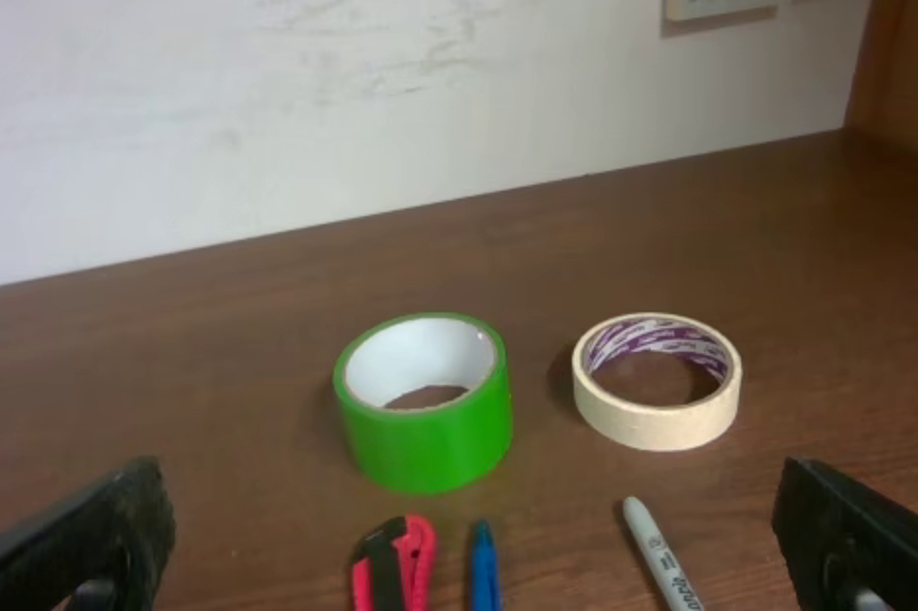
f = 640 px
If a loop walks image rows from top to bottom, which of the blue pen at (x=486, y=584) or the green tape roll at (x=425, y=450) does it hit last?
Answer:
the blue pen
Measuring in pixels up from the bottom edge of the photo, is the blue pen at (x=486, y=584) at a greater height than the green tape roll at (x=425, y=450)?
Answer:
no
